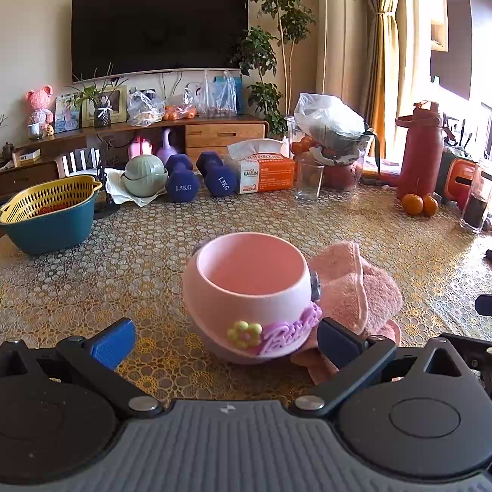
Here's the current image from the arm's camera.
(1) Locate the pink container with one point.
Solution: column 248, row 298
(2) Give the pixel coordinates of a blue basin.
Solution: column 52, row 223
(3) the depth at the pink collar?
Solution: I don't see the pink collar anywhere in the frame.
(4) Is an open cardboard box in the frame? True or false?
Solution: False.
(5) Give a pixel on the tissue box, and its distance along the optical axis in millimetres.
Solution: column 263, row 170, 546 mm
